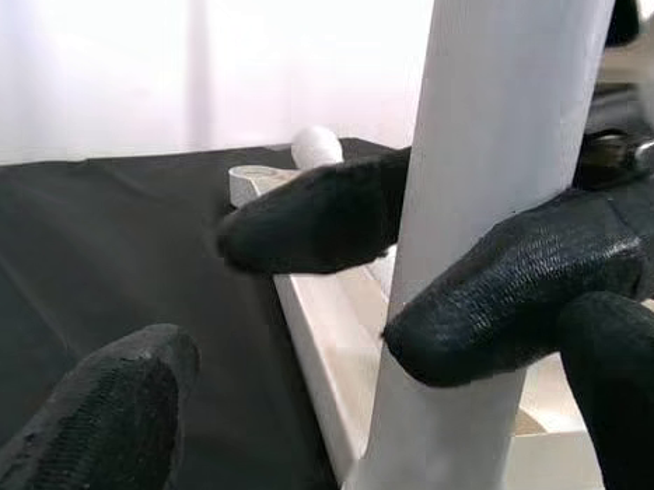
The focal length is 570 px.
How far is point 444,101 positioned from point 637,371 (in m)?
0.071

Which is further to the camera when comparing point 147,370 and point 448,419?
point 448,419

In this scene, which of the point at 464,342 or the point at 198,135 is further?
the point at 198,135

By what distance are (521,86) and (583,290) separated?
0.140 ft

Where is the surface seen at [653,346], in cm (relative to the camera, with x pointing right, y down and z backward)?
(4.3, 1.3, -7.3)

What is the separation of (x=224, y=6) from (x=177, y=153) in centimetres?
19.2

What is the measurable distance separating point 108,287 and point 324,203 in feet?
0.856

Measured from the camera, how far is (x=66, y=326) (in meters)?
0.321

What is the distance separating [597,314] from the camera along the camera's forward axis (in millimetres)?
86

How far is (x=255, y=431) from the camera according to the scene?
244mm

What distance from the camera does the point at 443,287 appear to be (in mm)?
99

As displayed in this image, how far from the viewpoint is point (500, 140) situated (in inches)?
4.61

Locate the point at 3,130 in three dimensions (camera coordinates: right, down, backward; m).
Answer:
(-0.346, -0.121, -0.623)

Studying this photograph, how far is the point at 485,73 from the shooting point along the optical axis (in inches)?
4.55

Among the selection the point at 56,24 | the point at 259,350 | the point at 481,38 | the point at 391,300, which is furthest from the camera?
the point at 56,24

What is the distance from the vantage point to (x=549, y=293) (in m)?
0.095

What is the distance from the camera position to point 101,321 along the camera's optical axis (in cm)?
32.8

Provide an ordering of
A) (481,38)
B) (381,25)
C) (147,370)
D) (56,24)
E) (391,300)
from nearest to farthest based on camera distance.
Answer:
(147,370)
(481,38)
(391,300)
(56,24)
(381,25)

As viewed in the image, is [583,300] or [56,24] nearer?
[583,300]

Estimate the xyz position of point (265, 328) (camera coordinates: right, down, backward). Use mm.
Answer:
(-36, 49, -328)

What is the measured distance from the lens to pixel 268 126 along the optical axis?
80.3cm
